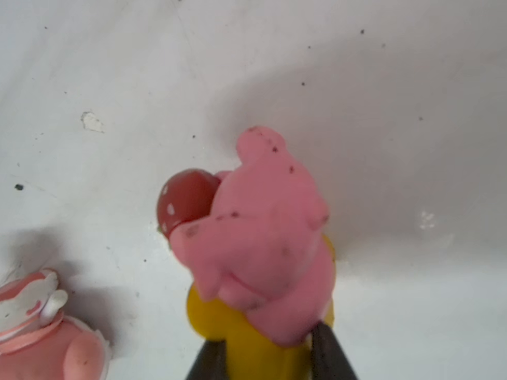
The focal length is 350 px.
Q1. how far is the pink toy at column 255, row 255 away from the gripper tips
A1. Approx. 3 centimeters.

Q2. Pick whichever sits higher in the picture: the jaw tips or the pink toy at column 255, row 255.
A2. The pink toy at column 255, row 255.

